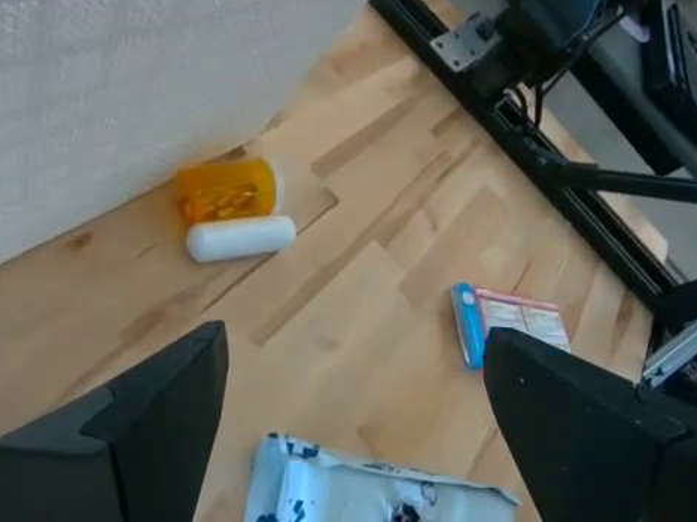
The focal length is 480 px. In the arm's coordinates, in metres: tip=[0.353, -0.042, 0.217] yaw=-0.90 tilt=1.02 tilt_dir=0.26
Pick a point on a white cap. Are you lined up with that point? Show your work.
White cap: at (242, 238)
Spot straight below the gripper: (117, 469)
Gap right in the picture ≈ 0.049 m
Gap up in the picture ≈ 0.157 m
Picture right, in the arm's axes = (cos(yaw), sin(yaw)) = (cos(-0.90), sin(-0.90)) = (0.622, -0.783)
Picture up, in the arm's axes = (-sin(yaw), cos(yaw)) = (0.783, 0.622)
Move = gap right · picture right + gap up · picture up = 0.049 · (0.622, -0.783) + 0.157 · (0.783, 0.622) = (0.153, 0.059) m
Target = tip + move = (0.353, -0.042) + (0.153, 0.059) = (0.506, 0.017) m
Distance to move = √(0.153² + 0.059²) = 0.164 m
Lined up (within 0.02 m)? 0.164 ≥ 0.02, so no
